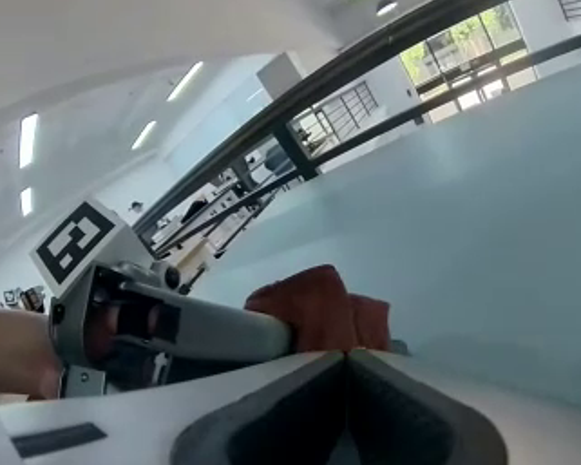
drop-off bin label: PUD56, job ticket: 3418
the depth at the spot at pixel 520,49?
roughly 4.33m

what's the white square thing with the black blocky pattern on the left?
It's a fiducial marker tag.

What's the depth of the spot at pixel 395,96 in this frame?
roughly 5.75m

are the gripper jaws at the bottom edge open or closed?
They look closed, with the two dark tips meeting in the middle.

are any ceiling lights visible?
Yes, there are several lights on the ceiling.

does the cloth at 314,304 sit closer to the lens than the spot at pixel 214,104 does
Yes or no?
yes

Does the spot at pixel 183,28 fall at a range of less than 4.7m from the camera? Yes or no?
yes

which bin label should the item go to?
It should go to the bin labelled PUD56.

